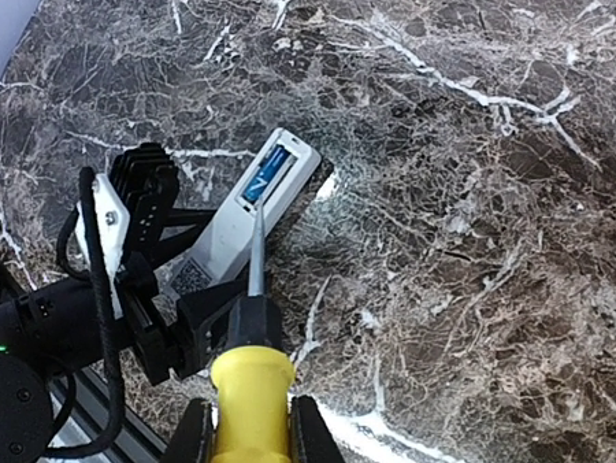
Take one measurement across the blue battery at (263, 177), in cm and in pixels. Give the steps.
Real size ≈ 4.4 cm
Edge pixels: (248, 200), (284, 148)
Size in the image = √((284 − 248)² + (200 − 148)²) = 63 px
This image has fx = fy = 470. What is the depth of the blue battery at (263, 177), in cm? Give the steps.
Distance from the camera = focal length × real size ÷ size in the image = 470 × 4.4 ÷ 63 = 32.8 cm
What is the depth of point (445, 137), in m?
0.285
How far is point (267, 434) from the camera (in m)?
0.076
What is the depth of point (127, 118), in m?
0.451
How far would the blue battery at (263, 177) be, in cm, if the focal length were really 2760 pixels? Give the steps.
Distance from the camera = focal length × real size ÷ size in the image = 2760 × 4.4 ÷ 63 = 192.8 cm
